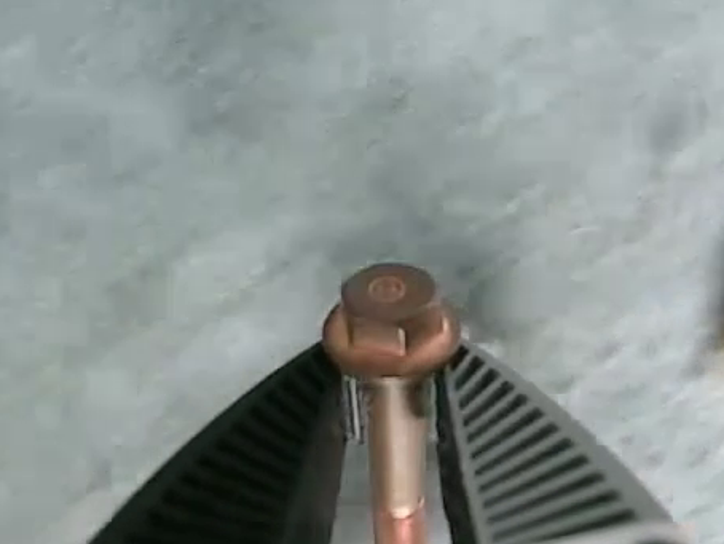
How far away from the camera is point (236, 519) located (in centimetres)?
9.0

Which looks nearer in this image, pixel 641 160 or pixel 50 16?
pixel 50 16

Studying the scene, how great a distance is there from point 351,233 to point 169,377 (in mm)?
72

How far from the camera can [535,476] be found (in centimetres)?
8.8

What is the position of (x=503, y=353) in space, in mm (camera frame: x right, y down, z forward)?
(52, 30, 262)

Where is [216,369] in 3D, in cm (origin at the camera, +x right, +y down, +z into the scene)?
(-4.6, 3.1, 23.4)

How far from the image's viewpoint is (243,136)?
219 millimetres

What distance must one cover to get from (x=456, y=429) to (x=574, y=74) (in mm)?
181

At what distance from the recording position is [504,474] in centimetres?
8.9

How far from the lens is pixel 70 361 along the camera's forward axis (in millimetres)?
222

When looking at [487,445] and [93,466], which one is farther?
[93,466]

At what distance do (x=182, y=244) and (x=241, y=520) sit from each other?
144 millimetres

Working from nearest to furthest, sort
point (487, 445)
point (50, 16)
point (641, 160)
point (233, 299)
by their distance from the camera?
point (487, 445), point (50, 16), point (233, 299), point (641, 160)

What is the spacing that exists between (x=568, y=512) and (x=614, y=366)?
21.0 cm

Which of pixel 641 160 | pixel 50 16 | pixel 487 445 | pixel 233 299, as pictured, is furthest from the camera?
pixel 641 160

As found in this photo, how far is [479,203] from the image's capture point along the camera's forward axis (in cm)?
24.5

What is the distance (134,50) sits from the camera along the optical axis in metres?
0.206

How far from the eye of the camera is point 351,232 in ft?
0.772

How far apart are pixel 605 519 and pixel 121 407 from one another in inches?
7.08

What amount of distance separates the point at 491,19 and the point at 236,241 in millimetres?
109

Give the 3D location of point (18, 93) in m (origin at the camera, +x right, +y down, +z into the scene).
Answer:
(-0.093, -0.049, 0.202)

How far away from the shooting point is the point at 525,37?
23.6 cm
